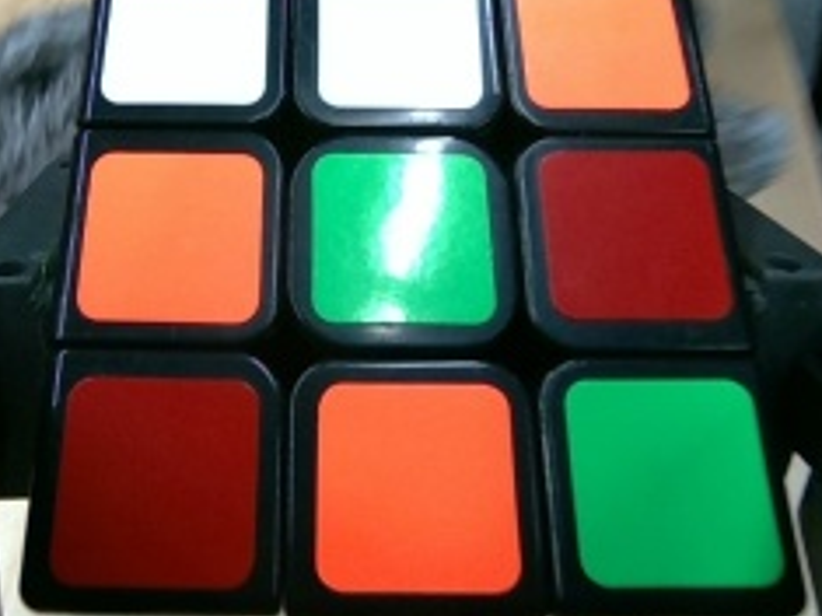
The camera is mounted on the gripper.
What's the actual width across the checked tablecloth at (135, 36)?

Not in this picture

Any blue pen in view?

No

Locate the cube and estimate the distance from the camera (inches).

(407, 285), 2.8 in

